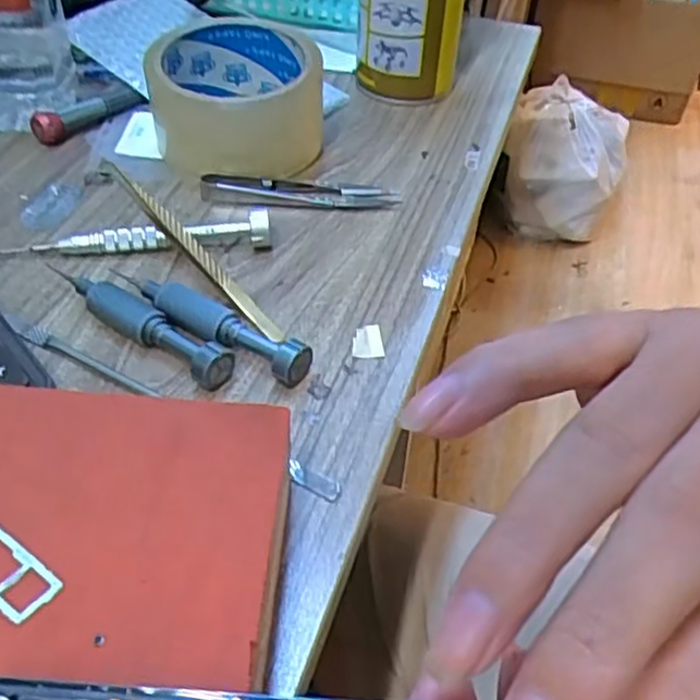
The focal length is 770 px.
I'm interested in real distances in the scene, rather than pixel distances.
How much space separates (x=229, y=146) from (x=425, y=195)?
0.11 m

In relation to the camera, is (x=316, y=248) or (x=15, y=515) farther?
(x=316, y=248)

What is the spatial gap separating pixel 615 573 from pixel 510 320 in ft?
4.71

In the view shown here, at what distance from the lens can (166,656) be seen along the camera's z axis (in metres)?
0.19

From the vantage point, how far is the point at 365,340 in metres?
0.33

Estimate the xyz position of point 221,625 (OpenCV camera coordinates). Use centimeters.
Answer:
(-3.3, 7.1, 19.9)

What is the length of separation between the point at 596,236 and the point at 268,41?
1.31 m

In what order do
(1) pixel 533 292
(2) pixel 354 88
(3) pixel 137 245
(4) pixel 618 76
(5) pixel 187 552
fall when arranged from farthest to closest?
(4) pixel 618 76 → (1) pixel 533 292 → (2) pixel 354 88 → (3) pixel 137 245 → (5) pixel 187 552

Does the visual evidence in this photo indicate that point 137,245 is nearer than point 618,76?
Yes

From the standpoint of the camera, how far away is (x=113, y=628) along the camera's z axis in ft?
0.65

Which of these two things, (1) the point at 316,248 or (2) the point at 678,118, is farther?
(2) the point at 678,118

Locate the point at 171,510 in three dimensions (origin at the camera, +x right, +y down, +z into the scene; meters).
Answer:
(-0.053, 0.047, 0.227)

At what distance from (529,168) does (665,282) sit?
0.41 meters

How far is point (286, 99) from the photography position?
40.4cm

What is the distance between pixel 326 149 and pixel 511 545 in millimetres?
348

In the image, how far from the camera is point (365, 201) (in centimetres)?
41.0

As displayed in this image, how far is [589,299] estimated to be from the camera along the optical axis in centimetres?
163.5

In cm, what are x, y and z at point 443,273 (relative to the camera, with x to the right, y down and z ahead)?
(4.5, -3.7, 37.0)

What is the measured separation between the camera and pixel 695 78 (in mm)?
1999

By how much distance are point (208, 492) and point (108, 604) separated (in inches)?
1.68

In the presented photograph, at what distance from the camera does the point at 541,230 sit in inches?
63.56

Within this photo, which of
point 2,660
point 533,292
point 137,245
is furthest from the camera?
point 533,292

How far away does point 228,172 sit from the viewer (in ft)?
1.39
